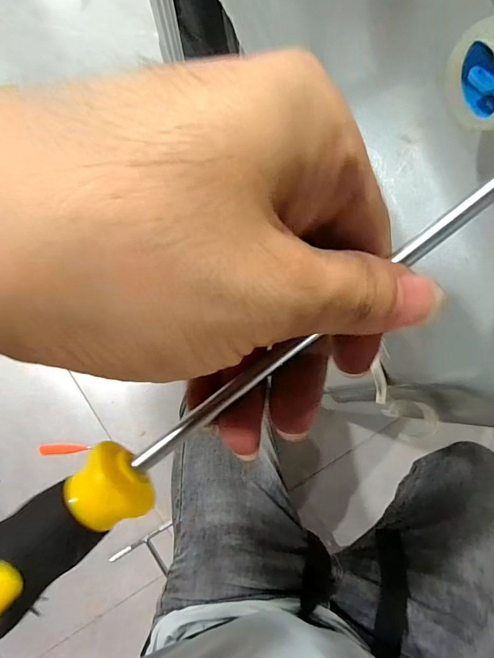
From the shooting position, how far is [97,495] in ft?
0.330

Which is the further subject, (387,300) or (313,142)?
(387,300)

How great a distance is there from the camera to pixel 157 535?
782mm

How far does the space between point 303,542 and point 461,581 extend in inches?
7.55

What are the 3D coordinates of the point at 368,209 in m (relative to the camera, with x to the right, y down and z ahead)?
(0.028, -0.027, 0.102)

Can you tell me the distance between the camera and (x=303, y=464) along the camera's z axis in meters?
0.840

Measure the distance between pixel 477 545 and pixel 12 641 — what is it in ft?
2.898

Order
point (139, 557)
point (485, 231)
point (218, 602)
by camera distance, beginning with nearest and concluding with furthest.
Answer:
point (485, 231)
point (218, 602)
point (139, 557)

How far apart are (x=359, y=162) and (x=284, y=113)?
0.027 metres

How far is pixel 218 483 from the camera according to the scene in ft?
1.599

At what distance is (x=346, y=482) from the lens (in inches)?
31.35

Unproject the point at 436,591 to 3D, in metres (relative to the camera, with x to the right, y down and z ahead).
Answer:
(0.231, 0.330, 0.472)

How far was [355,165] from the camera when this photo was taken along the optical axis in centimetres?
9.0

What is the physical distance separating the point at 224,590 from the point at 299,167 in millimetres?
525

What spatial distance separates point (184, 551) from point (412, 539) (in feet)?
1.020

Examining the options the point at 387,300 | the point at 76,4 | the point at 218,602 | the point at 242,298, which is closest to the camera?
the point at 242,298

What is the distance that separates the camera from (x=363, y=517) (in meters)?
0.776

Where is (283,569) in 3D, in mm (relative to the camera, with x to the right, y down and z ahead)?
(43, 305, 464)

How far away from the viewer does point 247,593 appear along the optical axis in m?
0.462

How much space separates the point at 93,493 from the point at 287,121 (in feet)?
0.324

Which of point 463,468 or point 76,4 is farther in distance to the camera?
point 76,4

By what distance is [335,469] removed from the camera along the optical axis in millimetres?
807

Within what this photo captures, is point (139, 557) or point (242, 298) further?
point (139, 557)
